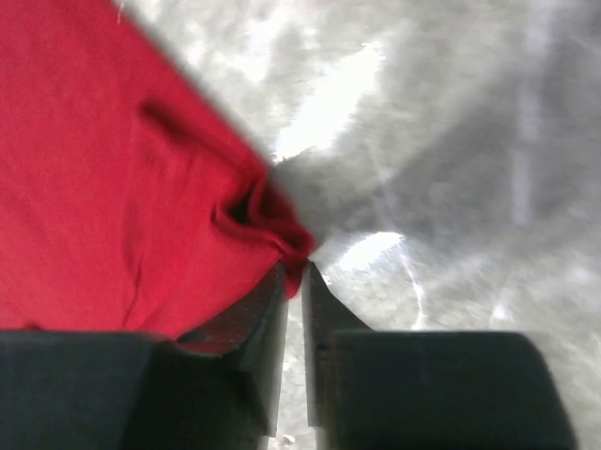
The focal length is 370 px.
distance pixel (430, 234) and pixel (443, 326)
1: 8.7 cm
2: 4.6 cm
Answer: 2: 4.6 cm
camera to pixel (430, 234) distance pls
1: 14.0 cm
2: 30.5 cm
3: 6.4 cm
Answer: 1: 14.0 cm
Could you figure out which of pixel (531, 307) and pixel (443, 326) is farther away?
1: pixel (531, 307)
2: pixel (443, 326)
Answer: 2: pixel (443, 326)
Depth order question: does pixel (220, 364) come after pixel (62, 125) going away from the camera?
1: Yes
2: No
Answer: 2: No
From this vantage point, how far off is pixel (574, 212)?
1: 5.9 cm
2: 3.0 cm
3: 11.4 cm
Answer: 3: 11.4 cm
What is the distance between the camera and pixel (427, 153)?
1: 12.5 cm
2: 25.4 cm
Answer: 1: 12.5 cm
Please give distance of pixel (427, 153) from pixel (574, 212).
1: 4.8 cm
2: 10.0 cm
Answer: 1: 4.8 cm
